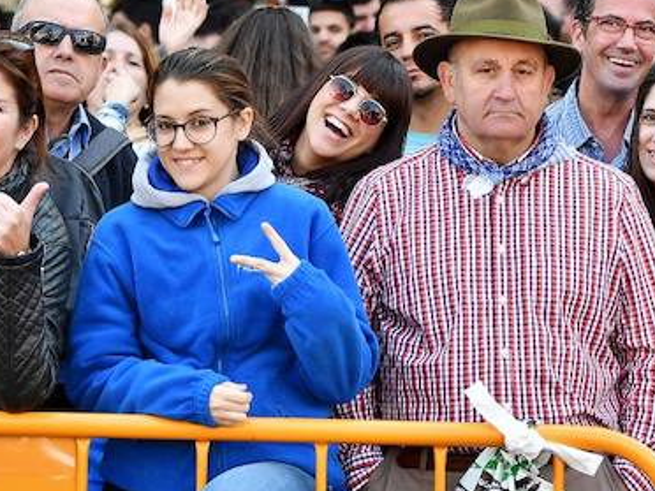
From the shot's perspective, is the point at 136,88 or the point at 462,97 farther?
the point at 136,88

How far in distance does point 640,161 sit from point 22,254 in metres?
2.22

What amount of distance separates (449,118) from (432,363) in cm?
72

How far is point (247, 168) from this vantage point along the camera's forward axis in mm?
5840

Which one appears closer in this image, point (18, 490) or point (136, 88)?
point (18, 490)

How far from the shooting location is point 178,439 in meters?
5.57

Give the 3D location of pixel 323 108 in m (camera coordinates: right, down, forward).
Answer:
(-0.01, -0.41, 6.96)

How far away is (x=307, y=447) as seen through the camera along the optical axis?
5743mm

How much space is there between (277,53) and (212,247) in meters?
2.00

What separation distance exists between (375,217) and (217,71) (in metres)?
0.63

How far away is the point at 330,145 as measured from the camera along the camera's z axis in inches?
273

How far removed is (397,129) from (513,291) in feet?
4.14

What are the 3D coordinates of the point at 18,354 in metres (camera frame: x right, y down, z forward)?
(-0.72, 0.26, 5.47)

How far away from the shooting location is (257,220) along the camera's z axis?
5702 mm

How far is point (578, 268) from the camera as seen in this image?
19.5 feet

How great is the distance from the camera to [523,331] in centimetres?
587

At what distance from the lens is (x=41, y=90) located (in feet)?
19.8

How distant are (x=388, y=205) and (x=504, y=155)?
33 cm

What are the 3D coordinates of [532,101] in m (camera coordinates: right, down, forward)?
(0.53, -0.37, 6.06)

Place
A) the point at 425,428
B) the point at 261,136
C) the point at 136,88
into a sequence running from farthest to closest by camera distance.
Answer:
the point at 136,88 → the point at 261,136 → the point at 425,428

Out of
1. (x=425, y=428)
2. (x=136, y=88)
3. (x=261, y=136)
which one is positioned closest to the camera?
(x=425, y=428)

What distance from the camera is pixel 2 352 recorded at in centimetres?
547
